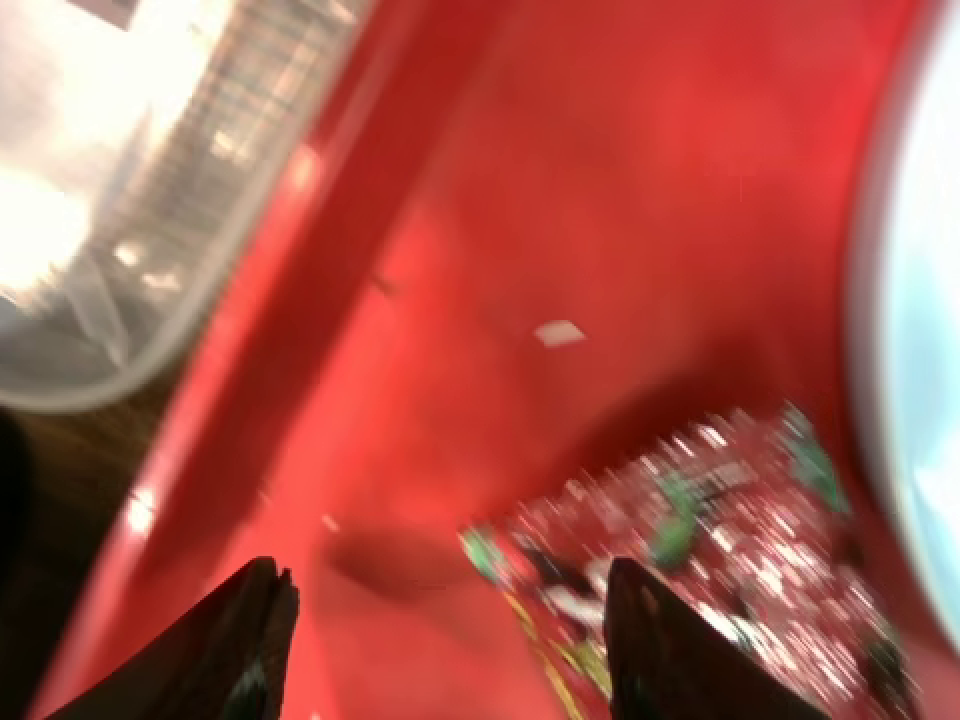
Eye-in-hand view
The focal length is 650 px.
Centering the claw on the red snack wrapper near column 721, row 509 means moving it 44 mm to the right and 6 mm up.
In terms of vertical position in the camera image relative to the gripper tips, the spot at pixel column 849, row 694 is further down.
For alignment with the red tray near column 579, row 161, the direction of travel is right.
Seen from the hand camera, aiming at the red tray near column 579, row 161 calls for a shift up.
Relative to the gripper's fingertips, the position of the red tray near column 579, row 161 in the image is higher.
